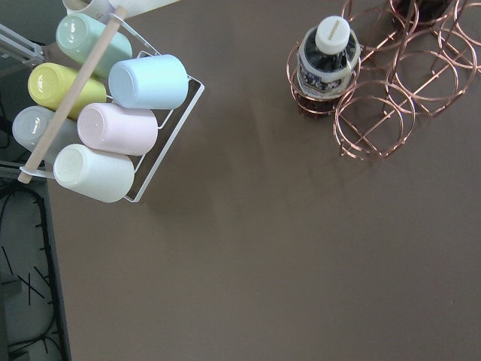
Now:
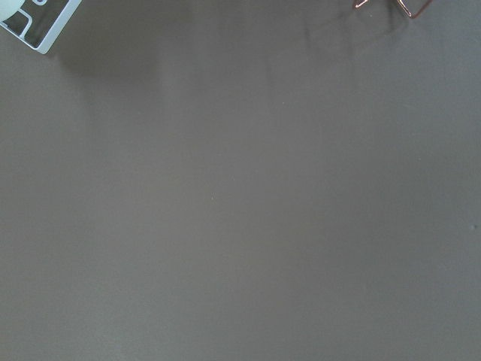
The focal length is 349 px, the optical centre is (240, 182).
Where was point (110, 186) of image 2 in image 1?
[186, 289]
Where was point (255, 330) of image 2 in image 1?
out of view
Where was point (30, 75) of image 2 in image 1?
[129, 216]
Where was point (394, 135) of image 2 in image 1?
[382, 241]
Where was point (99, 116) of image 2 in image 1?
[176, 240]
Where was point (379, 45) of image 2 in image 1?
[362, 178]
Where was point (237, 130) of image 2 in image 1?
[269, 244]
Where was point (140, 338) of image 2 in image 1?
out of view
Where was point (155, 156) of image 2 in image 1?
[215, 266]
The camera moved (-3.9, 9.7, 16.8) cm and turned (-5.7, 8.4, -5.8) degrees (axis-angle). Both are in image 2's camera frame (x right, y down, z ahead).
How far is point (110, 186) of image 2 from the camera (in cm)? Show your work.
In image 1: (186, 289)
Lens distortion: small
Without the rotation = (186, 289) rotated by (5.7, -8.4, 5.8) degrees = (125, 247)
Disparity in y = 247 - 186 = 61 px
Pixels from centre = 247 - 182 = 65 px
Depth = (focal length * move down - pixels from centre * move ahead) / disparity = (349 * 9.7 - 65 * 16.8) / 61 = (3385.3 - 1092) / 61 = 2293.3 / 61 = 37.6 cm
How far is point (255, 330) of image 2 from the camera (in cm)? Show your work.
In image 1: out of view, so can't triangulate
Estimated depth ≈ 37.3 cm
